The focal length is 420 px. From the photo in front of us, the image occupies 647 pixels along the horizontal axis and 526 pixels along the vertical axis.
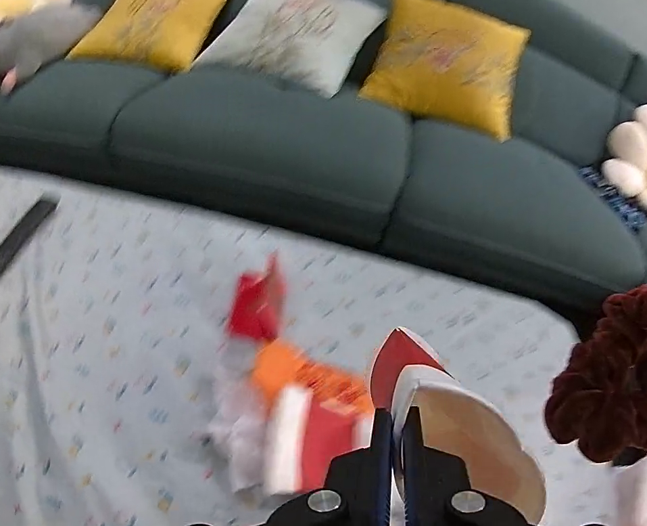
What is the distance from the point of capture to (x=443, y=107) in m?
1.091

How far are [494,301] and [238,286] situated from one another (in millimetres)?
346

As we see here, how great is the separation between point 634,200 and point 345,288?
1.204 meters

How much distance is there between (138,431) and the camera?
0.331 m

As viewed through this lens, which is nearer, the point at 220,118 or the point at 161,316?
the point at 161,316

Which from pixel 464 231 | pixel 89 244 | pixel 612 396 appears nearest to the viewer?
pixel 612 396

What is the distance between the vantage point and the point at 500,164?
0.980 metres

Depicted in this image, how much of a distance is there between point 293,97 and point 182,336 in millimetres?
759

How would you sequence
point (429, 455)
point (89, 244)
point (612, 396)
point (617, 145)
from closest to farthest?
point (429, 455) → point (612, 396) → point (89, 244) → point (617, 145)

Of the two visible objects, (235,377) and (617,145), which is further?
(617,145)

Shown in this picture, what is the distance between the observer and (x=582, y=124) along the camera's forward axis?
1182 mm

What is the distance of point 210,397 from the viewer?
37.3 cm

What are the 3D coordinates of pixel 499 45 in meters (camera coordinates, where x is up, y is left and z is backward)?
(0.677, -0.494, -1.055)

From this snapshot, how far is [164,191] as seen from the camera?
0.934m

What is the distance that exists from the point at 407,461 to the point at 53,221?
1.905 ft

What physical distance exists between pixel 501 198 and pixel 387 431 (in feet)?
2.953

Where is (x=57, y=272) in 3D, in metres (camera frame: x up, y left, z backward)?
(-0.001, 0.331, -0.437)

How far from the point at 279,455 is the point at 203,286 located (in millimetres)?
235

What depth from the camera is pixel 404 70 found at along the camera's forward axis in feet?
3.556

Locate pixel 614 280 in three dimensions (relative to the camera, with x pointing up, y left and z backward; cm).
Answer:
(-2.8, -73.9, -88.1)

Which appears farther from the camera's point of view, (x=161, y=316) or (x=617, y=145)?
(x=617, y=145)

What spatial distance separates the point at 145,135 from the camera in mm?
877

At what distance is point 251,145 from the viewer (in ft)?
2.879
